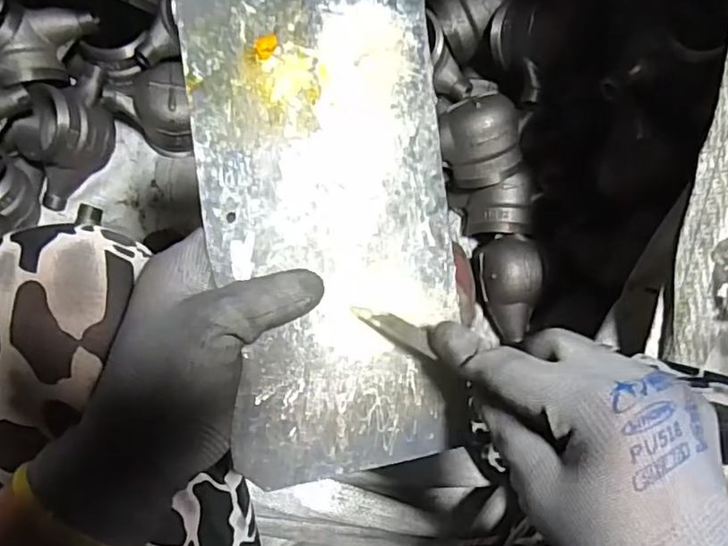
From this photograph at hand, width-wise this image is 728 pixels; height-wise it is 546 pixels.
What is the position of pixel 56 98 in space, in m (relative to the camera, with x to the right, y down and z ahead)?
(-0.315, -0.177, 0.633)

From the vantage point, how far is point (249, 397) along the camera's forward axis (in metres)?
0.254

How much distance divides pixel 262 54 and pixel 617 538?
9.25 inches

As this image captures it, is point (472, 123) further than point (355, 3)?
Yes

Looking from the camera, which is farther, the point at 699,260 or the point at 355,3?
the point at 699,260

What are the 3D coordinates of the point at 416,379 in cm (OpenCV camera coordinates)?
(2.5, 5.1, 28.6)

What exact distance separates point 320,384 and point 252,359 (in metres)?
0.033

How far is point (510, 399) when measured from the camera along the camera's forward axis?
0.232 metres

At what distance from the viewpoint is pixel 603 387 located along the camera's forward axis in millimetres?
210

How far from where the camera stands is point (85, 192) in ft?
2.408

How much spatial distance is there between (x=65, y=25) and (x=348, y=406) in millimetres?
574

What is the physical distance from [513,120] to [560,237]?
0.134 metres

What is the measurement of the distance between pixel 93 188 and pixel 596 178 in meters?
0.572

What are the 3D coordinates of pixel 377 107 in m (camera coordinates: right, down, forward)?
(0.006, -0.076, 0.292)

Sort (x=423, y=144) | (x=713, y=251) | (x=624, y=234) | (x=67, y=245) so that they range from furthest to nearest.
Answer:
(x=624, y=234), (x=713, y=251), (x=423, y=144), (x=67, y=245)

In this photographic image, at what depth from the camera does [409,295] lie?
290 mm

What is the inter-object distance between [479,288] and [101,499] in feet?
1.784

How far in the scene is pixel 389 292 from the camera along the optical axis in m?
0.285

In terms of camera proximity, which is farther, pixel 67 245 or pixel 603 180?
pixel 603 180

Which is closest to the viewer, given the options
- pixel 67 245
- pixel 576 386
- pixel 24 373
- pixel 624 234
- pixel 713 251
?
pixel 576 386

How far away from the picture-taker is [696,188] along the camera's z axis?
1.392ft

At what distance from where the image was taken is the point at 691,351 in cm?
46.0

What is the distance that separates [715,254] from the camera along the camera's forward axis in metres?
0.442
